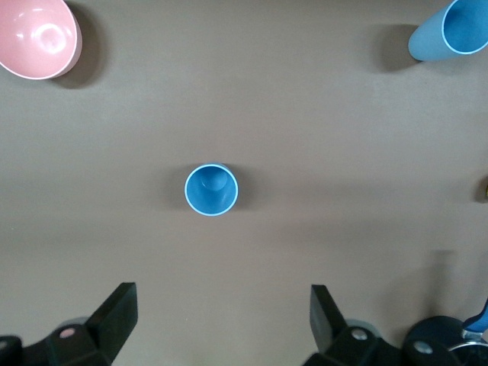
Under 20 centimetres from my fingertips to the cup seen at (210,186)?
no
